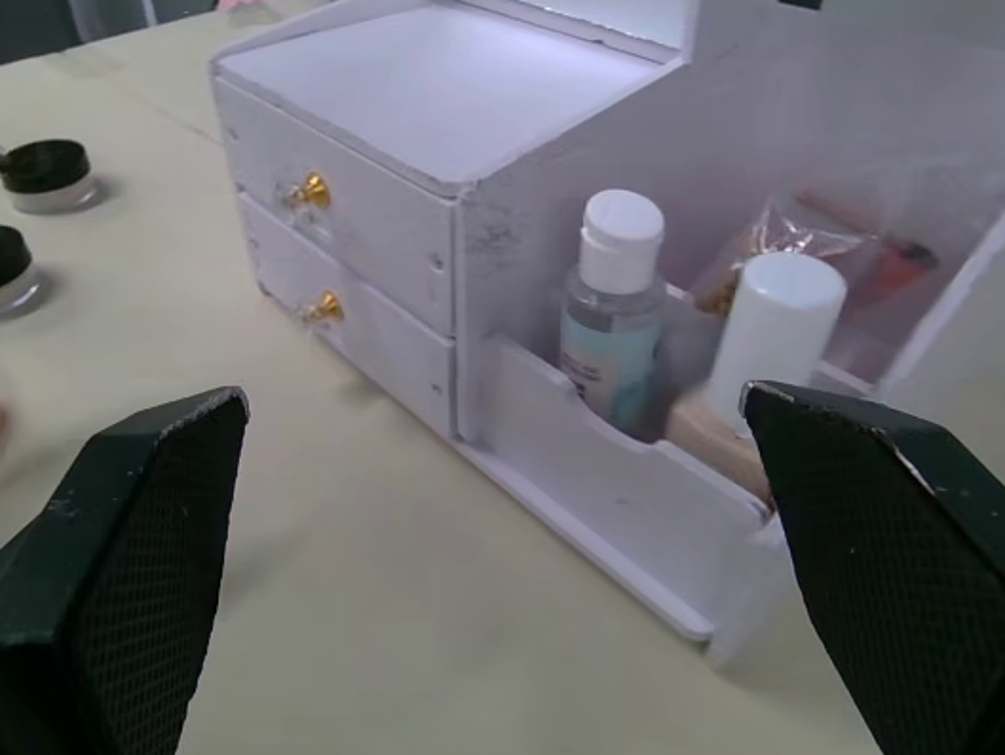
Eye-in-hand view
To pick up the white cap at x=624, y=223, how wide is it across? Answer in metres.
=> 0.023
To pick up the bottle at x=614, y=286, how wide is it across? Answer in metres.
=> 0.030
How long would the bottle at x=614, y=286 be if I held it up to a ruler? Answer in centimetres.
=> 7.1
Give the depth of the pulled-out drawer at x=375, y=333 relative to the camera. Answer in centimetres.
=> 30.5
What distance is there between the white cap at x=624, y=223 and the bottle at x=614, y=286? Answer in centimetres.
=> 1.8
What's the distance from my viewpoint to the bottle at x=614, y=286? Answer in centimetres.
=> 22.1
